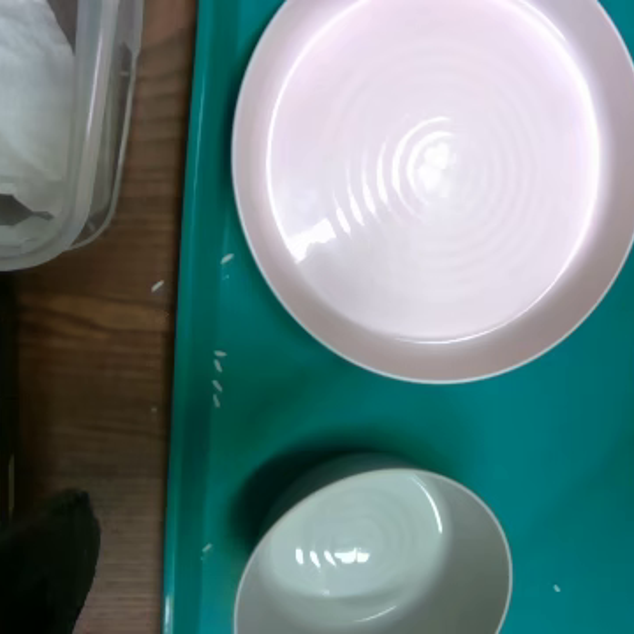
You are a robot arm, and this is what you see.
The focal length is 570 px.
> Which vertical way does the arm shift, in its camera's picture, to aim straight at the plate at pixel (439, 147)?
up
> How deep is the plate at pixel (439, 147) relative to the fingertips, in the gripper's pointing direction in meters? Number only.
0.193
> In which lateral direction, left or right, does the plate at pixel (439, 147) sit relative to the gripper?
right
